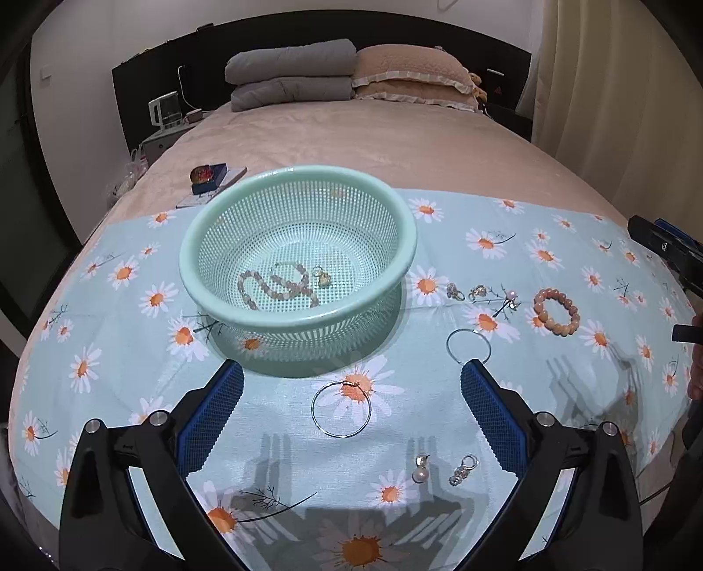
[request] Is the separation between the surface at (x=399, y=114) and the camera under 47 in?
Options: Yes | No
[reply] Yes
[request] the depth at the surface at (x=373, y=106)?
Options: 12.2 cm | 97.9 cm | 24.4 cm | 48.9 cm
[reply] 97.9 cm
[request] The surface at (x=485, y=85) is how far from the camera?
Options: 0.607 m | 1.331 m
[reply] 1.331 m
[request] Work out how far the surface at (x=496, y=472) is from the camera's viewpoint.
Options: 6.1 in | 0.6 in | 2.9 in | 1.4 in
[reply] 6.1 in
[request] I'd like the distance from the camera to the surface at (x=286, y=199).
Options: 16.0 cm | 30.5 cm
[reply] 30.5 cm
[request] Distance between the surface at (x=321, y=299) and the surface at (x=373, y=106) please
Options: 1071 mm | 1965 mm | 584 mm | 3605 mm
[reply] 1071 mm
